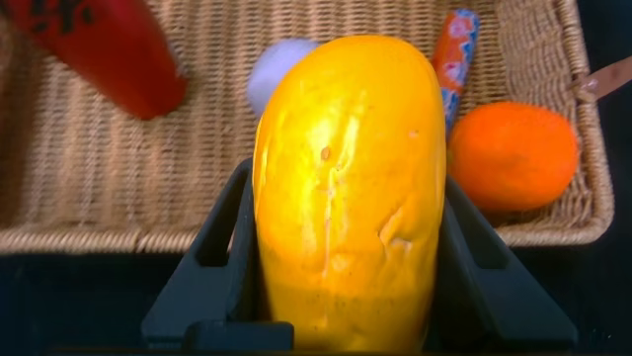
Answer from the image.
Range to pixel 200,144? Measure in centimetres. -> That's 23.2 cm.
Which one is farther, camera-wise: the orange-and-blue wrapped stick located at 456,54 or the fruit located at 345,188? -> It's the orange-and-blue wrapped stick.
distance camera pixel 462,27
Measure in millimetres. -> Pixel 462,27 sits about 244 mm away.
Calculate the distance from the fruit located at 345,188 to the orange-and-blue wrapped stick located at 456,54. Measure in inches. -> About 8.1 in, straight-line.
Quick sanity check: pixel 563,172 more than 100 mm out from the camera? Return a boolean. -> True
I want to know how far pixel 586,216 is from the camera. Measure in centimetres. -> Pixel 586,216 sits about 19.6 cm away.
